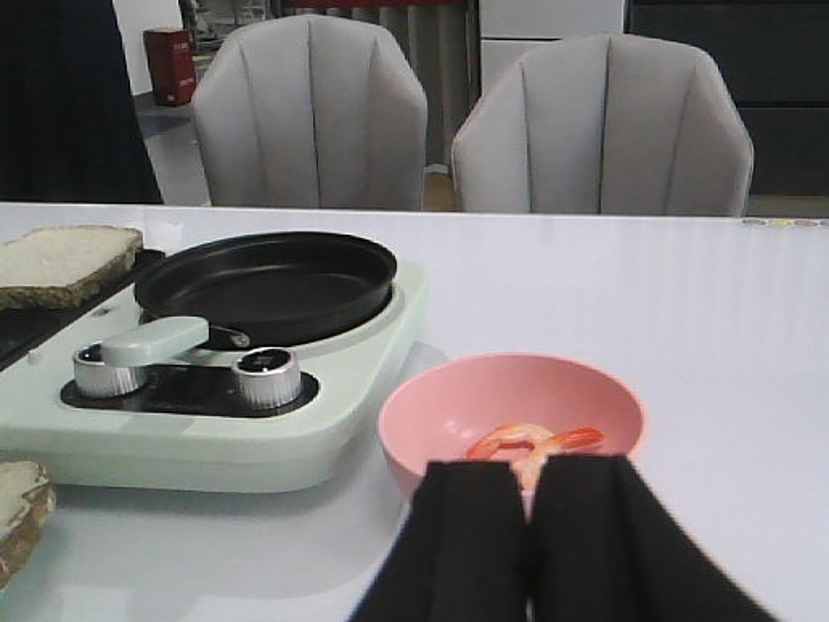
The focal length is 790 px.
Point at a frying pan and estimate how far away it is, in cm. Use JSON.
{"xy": [283, 288], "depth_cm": 55.6}
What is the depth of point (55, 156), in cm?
214.6
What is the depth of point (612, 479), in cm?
10.7
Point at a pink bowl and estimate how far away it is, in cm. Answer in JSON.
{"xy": [461, 399], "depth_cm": 44.1}
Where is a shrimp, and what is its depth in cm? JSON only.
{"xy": [580, 439], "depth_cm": 41.9}
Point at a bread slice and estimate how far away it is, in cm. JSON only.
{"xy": [55, 267], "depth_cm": 55.4}
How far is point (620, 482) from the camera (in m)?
0.105
